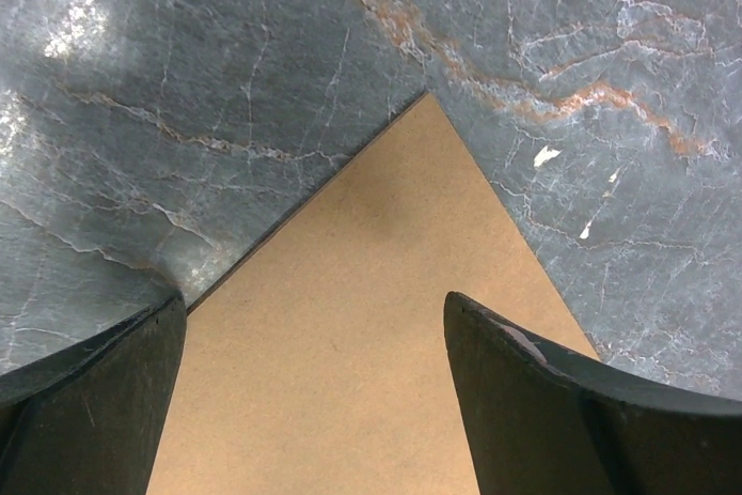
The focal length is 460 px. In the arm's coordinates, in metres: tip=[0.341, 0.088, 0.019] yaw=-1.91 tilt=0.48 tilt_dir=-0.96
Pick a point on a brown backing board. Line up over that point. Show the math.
Brown backing board: at (314, 414)
Spot straight below the gripper: (300, 284)
Offset right in the picture ~ 0.004 m
Offset up in the picture ~ -0.066 m
Picture right, in the arm's axes = (cos(yaw), sin(yaw)) = (cos(-1.91), sin(-1.91)) = (-0.333, -0.943)
Picture up, in the arm's axes = (-sin(yaw), cos(yaw)) = (0.943, -0.333)
Move = offset right * picture right + offset up * picture up = 0.004 * (-0.333, -0.943) + (-0.066) * (0.943, -0.333) = (-0.064, 0.018) m
New position = tip + move = (0.341, 0.088) + (-0.064, 0.018) = (0.277, 0.106) m
Length of the move = sqrt((-0.064)**2 + 0.018**2) = 0.066 m
Lined up to begin with (within 0.02 m)? 0.066 >= 0.02, so no
